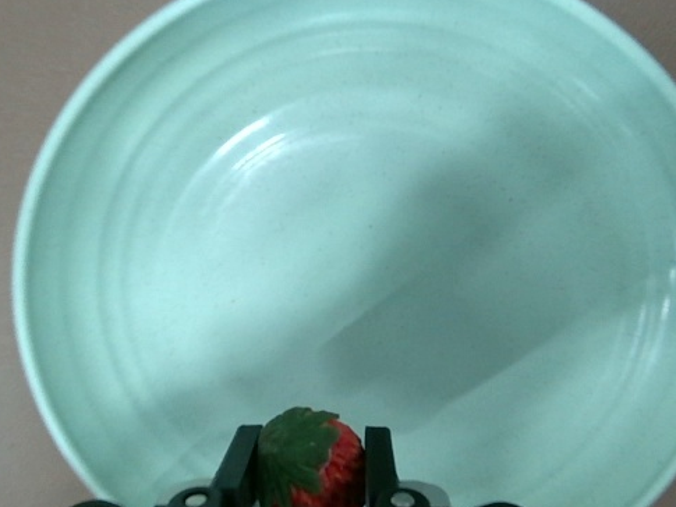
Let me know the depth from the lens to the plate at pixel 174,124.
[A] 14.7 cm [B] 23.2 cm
A
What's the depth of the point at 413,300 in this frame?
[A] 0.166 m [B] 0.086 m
A
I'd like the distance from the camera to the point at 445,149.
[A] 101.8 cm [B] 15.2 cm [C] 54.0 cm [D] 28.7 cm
B
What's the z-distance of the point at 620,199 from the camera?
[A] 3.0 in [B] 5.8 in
B
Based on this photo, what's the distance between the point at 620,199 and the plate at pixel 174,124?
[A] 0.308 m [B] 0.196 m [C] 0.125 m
C
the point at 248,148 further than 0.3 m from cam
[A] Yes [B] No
B
